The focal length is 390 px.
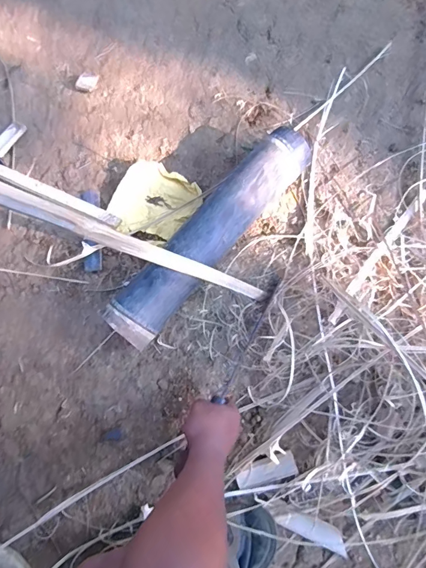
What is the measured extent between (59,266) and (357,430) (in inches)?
23.67

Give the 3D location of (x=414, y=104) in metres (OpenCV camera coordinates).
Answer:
(0.438, -0.390, 0.826)

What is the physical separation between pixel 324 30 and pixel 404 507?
0.979 m

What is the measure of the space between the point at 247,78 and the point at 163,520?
33.38 inches

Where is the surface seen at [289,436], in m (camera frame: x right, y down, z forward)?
(0.132, 0.261, 0.648)

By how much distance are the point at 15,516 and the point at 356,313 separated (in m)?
0.633

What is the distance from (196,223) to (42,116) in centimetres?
48.0

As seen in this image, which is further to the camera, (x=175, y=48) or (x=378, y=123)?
(x=175, y=48)

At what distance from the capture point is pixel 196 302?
71.9cm

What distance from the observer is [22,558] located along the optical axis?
1.932 feet

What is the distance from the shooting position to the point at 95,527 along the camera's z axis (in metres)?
0.606

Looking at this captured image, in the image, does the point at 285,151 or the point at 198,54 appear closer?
the point at 285,151

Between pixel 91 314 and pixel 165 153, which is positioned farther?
pixel 165 153

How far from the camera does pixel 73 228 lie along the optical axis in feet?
1.368

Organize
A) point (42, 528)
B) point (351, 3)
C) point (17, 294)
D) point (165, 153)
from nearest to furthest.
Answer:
1. point (42, 528)
2. point (17, 294)
3. point (165, 153)
4. point (351, 3)

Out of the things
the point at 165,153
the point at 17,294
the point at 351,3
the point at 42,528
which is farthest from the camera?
the point at 351,3

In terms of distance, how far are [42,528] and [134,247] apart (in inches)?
18.79

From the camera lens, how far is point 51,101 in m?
0.886

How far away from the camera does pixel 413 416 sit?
0.609m

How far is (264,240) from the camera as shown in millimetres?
747

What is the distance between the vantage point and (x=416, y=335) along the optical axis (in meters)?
0.637

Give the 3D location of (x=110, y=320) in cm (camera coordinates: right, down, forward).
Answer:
(-16.1, 5.9, 62.6)

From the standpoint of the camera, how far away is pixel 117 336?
71.4 cm
